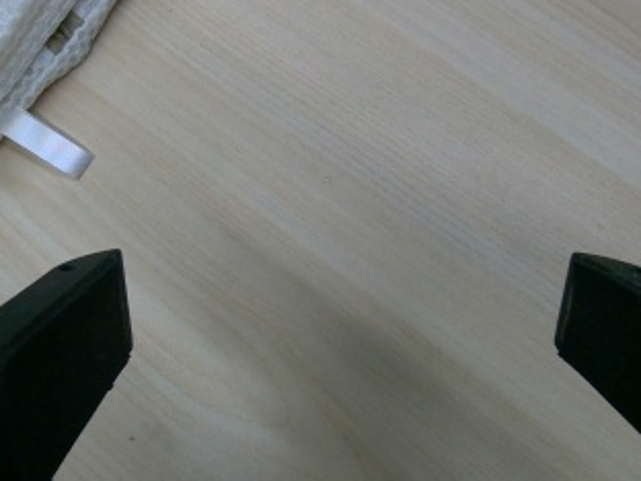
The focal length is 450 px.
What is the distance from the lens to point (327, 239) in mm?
147

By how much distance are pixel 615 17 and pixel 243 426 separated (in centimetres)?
18.5

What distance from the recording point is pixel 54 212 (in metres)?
0.151

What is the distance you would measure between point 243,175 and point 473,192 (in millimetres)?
77

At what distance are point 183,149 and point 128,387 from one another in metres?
0.081

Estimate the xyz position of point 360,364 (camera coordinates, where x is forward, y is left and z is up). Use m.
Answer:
(0.141, -0.012, -0.039)

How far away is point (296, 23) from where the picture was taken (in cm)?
15.8

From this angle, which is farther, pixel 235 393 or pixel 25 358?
pixel 235 393

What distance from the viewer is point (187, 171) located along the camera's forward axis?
0.498ft

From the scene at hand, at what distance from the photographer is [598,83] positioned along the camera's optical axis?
0.153m

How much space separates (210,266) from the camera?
5.78 inches

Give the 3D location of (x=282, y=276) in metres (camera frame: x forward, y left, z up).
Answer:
(0.146, 0.013, -0.012)

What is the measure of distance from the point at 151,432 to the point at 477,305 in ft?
0.364

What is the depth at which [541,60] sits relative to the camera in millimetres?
154

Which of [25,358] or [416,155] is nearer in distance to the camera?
[25,358]

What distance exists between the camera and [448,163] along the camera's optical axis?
15.0 centimetres

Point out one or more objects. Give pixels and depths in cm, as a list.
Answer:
- white tag [46, 142]: 15.2 cm
